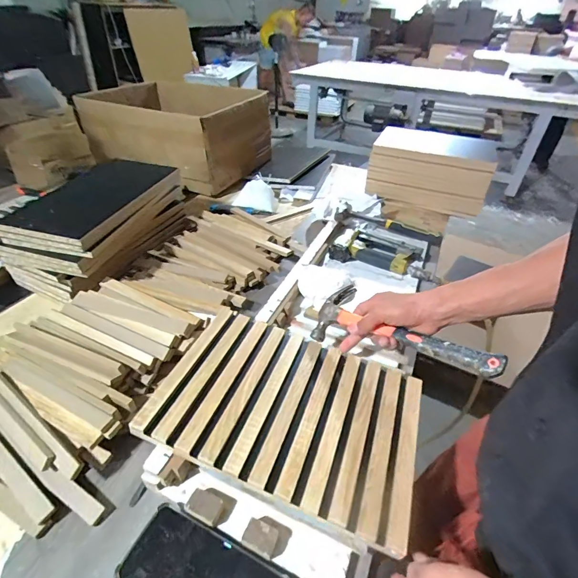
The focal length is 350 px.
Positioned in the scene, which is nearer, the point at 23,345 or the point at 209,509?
the point at 209,509

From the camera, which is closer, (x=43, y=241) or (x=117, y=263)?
(x=43, y=241)

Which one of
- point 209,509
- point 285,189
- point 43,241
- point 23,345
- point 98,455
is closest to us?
point 209,509

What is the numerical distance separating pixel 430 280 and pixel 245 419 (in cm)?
51.1

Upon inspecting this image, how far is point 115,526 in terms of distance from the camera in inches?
16.10

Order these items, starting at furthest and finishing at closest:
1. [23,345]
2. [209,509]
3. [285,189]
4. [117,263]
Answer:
[285,189], [117,263], [23,345], [209,509]

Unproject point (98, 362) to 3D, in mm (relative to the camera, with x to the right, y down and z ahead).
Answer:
(-280, 108, 514)

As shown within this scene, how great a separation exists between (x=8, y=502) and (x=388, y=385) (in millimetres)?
503

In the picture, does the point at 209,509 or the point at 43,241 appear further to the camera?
the point at 43,241

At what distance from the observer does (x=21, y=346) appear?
561 millimetres

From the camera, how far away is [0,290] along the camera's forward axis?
29.95 inches

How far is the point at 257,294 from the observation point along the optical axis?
75.0 cm

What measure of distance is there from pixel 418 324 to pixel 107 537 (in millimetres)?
455

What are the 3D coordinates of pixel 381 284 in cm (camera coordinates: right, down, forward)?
(19.9, -1.0, 75.2)

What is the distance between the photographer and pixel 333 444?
442 millimetres

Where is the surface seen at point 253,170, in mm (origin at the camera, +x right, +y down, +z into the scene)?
(-128, -428, 1262)

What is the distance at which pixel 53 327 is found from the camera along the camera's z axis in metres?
0.581

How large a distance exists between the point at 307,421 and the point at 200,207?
0.802 m

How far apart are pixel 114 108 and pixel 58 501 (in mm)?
1104

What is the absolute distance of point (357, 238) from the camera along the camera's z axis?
0.840m

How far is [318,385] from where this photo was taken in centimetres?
50.2

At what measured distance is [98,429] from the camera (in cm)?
43.8

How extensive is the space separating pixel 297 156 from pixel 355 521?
126.3 cm
